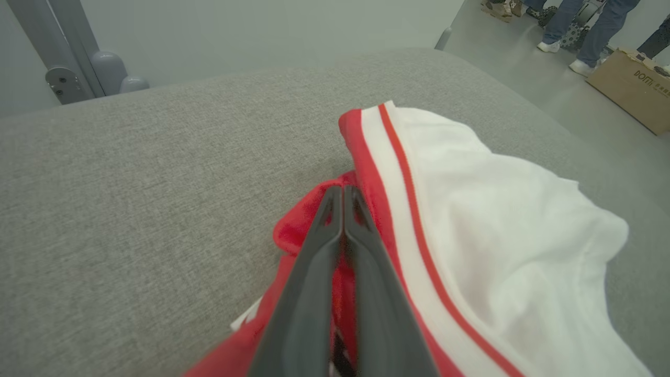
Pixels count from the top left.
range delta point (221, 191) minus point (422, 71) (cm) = -19.4
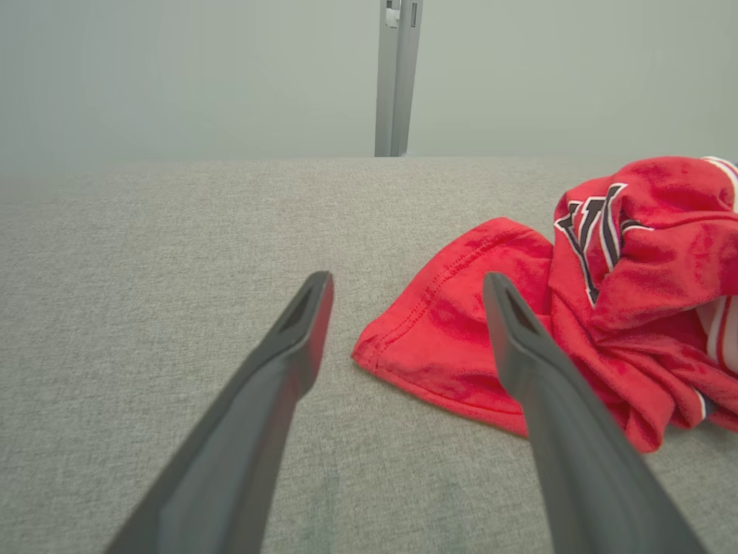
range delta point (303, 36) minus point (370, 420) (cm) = 41.5
